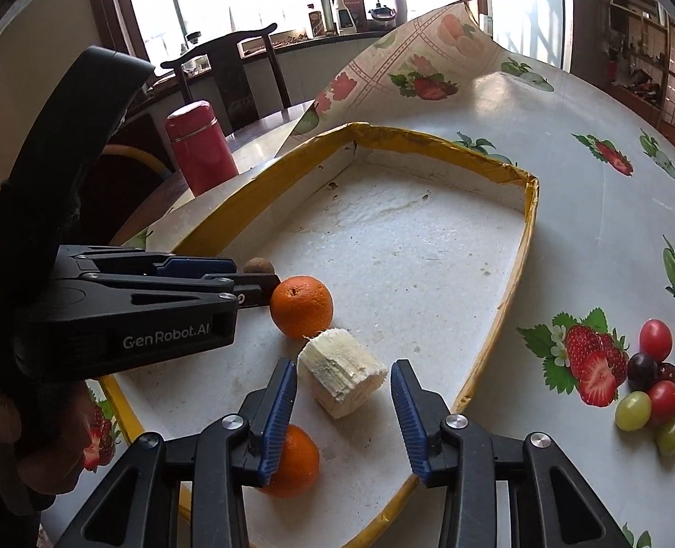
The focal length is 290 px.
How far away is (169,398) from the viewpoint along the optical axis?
0.154m

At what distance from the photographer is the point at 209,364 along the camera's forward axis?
0.542 ft

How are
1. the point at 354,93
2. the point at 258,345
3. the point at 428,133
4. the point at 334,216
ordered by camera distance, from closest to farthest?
the point at 258,345 → the point at 334,216 → the point at 428,133 → the point at 354,93

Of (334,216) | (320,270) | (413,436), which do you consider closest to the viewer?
(413,436)

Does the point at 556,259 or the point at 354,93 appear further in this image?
the point at 354,93

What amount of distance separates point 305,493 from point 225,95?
1194 mm

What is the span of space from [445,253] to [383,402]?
0.357 feet

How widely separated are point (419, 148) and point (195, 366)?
0.814ft

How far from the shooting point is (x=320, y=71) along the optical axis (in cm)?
102.0

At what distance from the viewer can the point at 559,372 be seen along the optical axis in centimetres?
12.6

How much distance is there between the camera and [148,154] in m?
0.938

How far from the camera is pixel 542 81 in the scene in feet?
0.943

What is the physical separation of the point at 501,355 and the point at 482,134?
237 millimetres

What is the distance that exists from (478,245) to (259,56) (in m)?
1.158

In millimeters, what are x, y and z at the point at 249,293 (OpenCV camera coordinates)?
(-46, 10, 148)

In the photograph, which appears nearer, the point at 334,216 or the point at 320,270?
the point at 320,270

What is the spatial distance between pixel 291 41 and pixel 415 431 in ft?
4.441

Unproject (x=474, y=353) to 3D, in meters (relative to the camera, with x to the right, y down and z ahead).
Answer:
(0.074, 0.042, 0.141)

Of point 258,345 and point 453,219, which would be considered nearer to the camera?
point 258,345

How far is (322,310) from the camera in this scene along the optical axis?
0.149 m

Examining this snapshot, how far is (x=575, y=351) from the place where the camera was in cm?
13.1

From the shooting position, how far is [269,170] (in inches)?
8.69

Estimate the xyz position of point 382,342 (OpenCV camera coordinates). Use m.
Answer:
(0.024, 0.036, 0.150)
